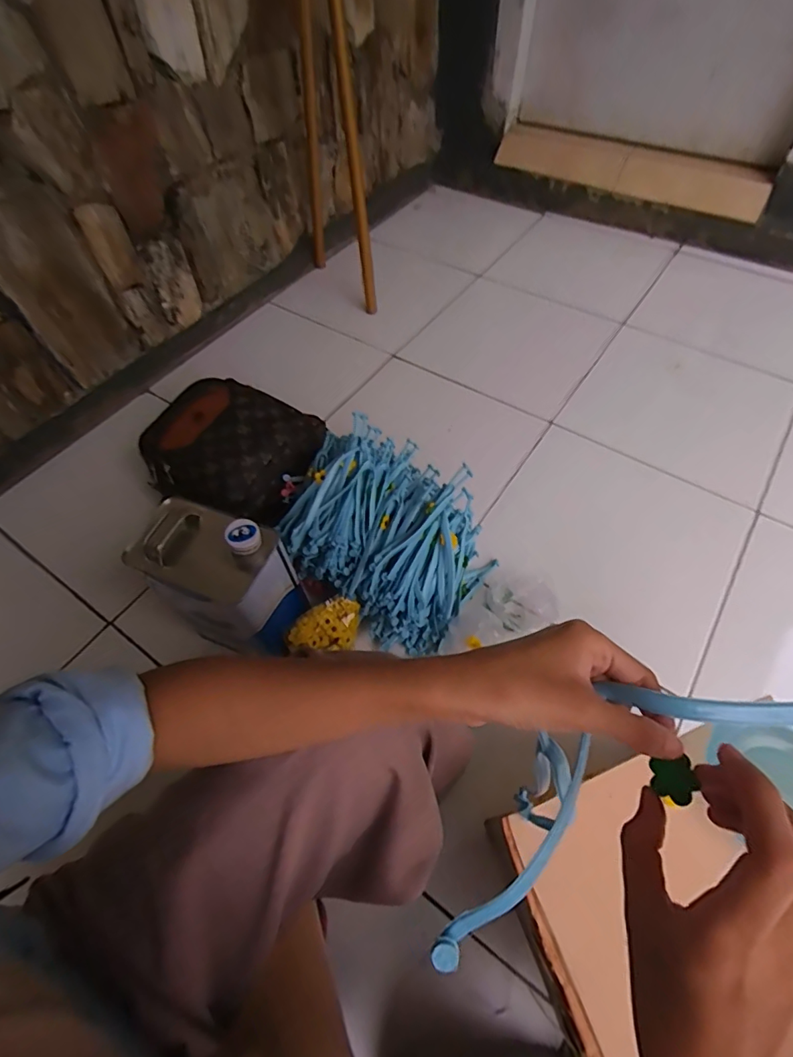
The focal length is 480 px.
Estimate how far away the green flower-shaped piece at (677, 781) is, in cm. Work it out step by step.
Endpoints: (683, 755), (683, 807)
Real span ~ 2.5 cm
Span in the image = 807 - 755 = 52 px
Distance = focal length * real span / span in the image = 480 * 2.5 / 52 = 23.1 cm
